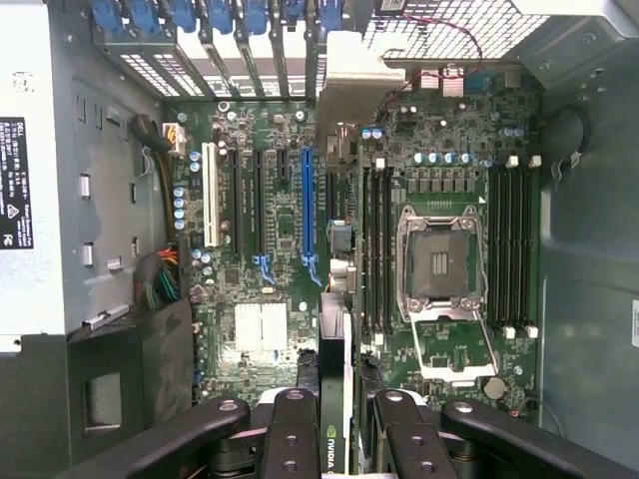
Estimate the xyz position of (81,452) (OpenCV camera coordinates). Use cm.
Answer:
(-12.4, 10.9, 20.4)

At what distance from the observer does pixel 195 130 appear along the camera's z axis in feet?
1.094

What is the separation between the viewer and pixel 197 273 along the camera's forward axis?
0.339 metres

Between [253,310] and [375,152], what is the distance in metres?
0.173

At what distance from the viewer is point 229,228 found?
337mm

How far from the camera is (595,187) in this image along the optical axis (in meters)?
0.283

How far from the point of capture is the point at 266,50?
0.791 feet

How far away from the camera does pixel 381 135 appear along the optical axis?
0.338m

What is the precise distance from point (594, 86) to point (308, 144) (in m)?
0.215

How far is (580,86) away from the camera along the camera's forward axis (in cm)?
28.1

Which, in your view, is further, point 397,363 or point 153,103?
point 397,363

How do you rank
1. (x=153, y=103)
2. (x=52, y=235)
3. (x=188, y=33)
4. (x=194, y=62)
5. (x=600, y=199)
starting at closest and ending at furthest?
(x=52, y=235) < (x=188, y=33) < (x=194, y=62) < (x=600, y=199) < (x=153, y=103)

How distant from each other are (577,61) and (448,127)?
0.105m

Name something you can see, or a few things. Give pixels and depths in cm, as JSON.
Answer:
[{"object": "processor socket", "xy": [438, 264], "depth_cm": 34.6}]

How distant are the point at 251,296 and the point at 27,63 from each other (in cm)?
22.0

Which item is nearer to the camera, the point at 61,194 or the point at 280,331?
the point at 61,194

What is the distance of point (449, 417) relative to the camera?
0.095 metres

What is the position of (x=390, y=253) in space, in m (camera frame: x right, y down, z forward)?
(0.063, 0.009, 0.344)
